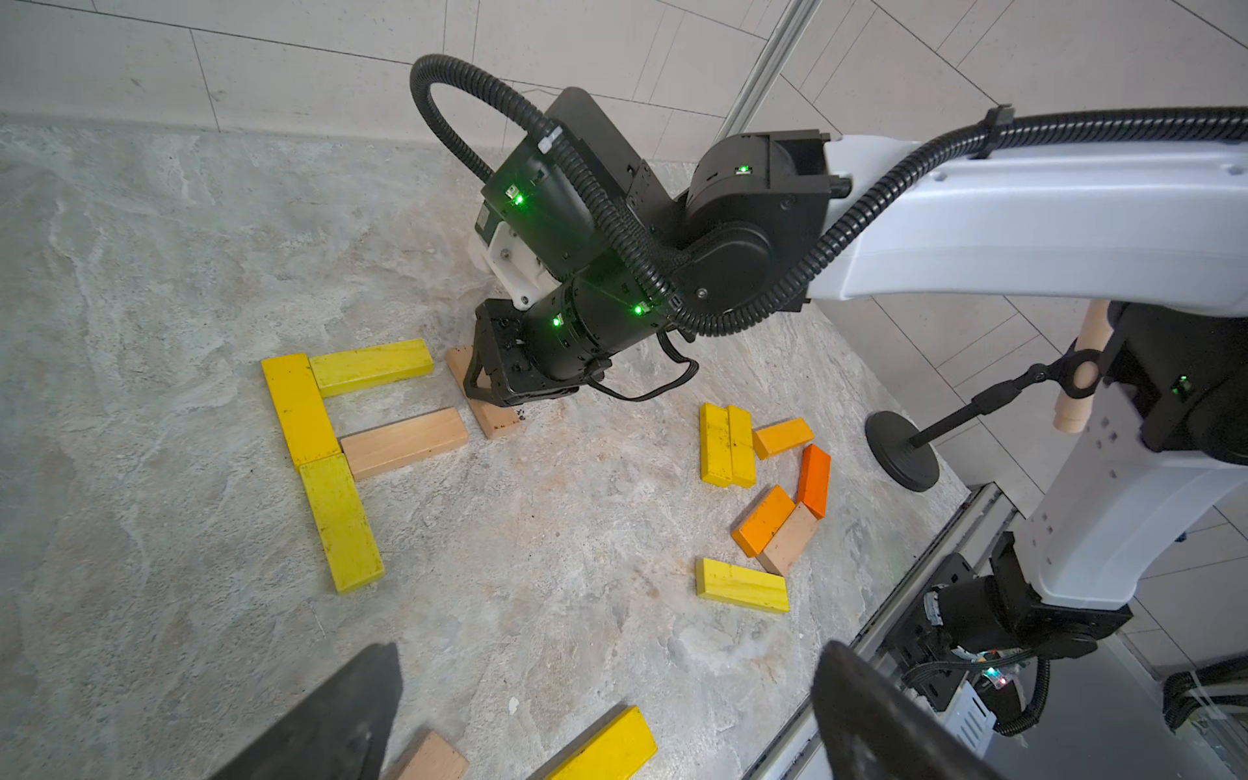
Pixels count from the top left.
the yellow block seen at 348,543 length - 8.7 cm.
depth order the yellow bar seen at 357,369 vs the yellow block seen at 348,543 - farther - The yellow bar.
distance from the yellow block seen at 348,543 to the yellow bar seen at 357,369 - 12.8 cm.
